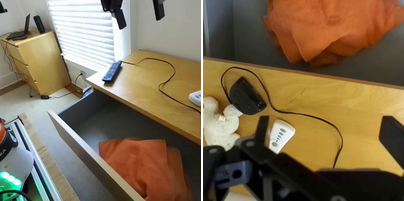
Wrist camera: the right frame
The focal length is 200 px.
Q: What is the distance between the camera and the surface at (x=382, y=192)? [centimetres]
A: I'd estimate 8.6cm.
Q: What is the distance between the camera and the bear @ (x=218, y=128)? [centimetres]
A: I'd estimate 51.4cm.
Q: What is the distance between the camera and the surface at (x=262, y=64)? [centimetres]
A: I'd estimate 73.5cm.
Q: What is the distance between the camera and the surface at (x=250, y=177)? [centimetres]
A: I'd estimate 11.5cm.
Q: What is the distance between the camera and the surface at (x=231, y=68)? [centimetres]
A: I'd estimate 50.9cm.
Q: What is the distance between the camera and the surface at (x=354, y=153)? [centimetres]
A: I'd estimate 56.4cm.
